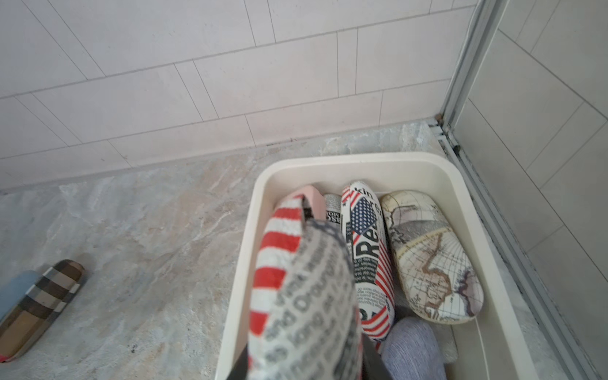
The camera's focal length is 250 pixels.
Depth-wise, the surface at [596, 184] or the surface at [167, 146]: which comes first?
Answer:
the surface at [596, 184]
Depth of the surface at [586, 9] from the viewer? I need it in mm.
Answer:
286 millimeters
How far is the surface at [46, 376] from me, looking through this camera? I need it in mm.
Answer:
375 millimeters
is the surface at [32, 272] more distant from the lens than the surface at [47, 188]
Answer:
no
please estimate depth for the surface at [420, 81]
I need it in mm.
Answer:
539 millimeters
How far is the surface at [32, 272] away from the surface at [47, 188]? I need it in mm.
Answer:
281 millimeters
